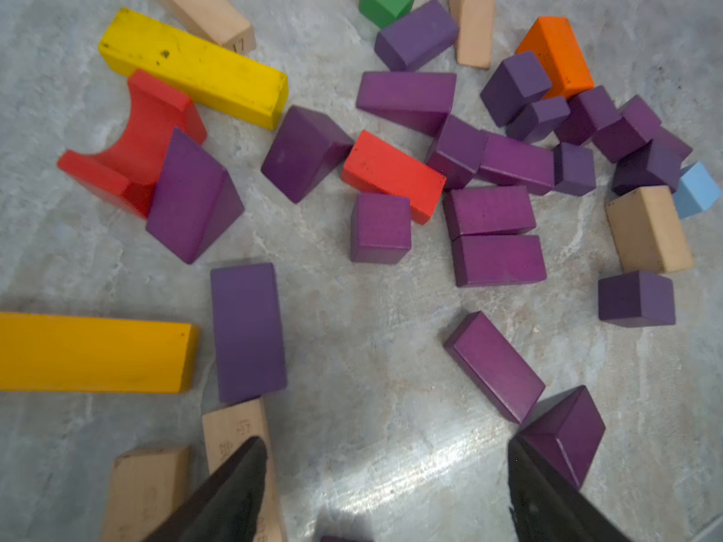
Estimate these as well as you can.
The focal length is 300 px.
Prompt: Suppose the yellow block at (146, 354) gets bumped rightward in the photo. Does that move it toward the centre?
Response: yes

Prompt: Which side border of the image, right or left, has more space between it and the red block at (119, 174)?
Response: right

